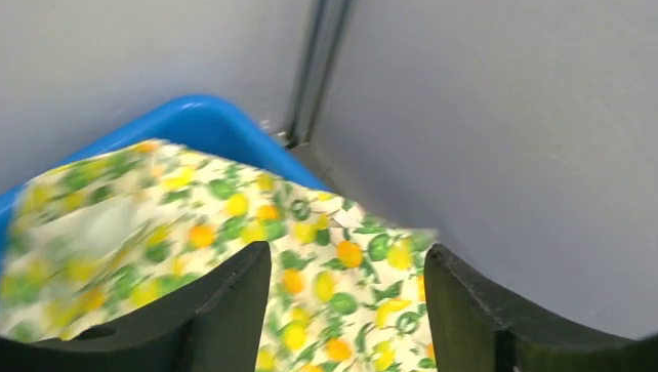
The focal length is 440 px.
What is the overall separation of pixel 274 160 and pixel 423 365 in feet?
0.652

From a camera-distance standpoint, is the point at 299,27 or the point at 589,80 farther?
the point at 299,27

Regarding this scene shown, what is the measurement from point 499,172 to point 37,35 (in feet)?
1.124

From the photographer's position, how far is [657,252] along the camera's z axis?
28.0 cm

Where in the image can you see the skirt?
[334, 306]

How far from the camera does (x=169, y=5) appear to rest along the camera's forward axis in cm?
33.0

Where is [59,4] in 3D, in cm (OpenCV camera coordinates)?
(-16.3, -11.0, 28.0)

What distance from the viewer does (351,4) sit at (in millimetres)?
406

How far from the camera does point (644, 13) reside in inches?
9.14

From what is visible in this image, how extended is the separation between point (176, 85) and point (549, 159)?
1.030 feet

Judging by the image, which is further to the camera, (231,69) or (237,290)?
(231,69)

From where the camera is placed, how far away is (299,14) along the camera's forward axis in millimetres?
428

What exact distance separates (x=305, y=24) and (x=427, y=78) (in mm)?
140

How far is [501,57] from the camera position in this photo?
1.039ft

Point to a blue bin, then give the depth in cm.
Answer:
(179, 117), 38.2 cm

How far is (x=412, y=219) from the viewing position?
18.97 inches

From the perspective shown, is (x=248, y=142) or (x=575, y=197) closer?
(x=575, y=197)

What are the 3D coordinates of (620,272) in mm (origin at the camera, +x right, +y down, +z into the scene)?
(213, 63, 308)

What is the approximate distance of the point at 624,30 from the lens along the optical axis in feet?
0.799
